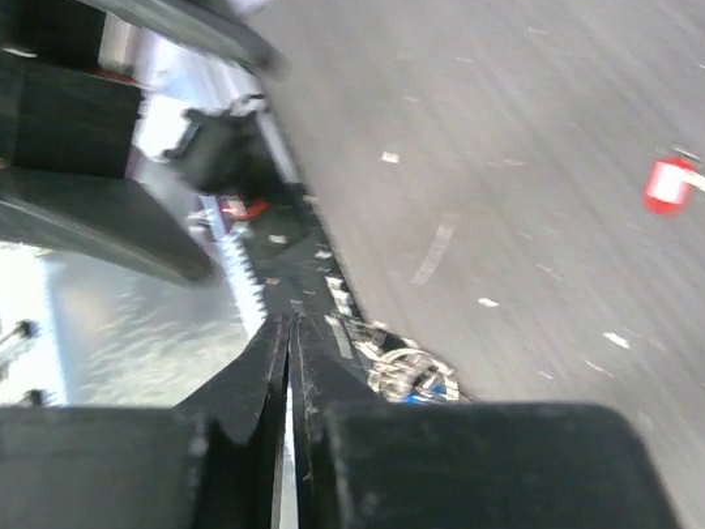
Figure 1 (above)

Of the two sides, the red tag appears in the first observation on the right.
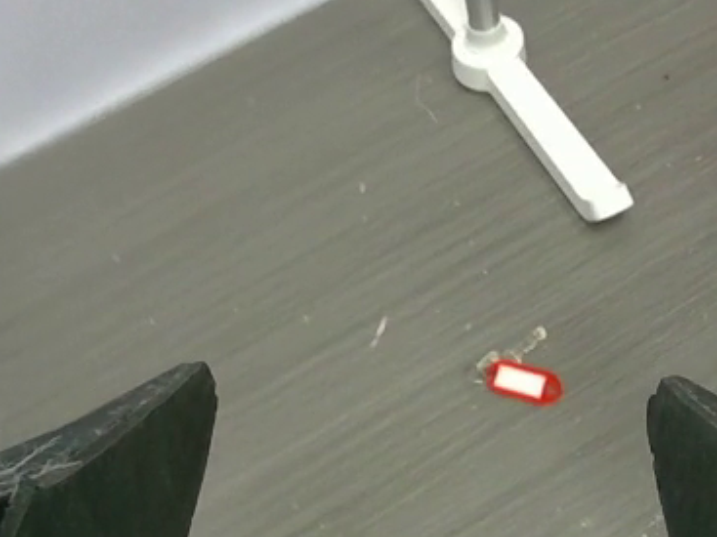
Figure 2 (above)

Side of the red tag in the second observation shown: right.
